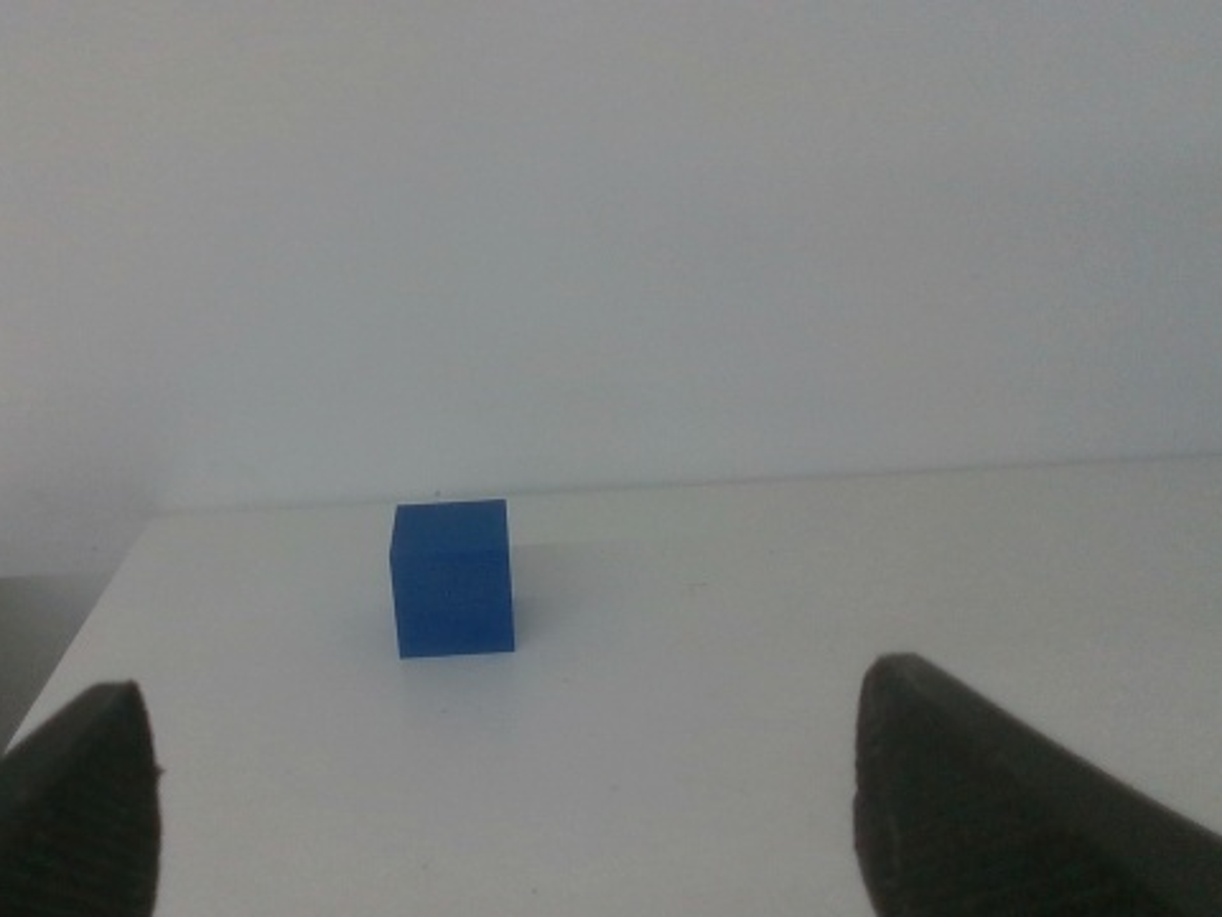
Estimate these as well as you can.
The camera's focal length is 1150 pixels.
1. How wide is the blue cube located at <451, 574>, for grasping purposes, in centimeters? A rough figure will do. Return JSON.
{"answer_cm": 5}
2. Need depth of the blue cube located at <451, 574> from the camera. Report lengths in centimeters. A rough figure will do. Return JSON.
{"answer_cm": 49}
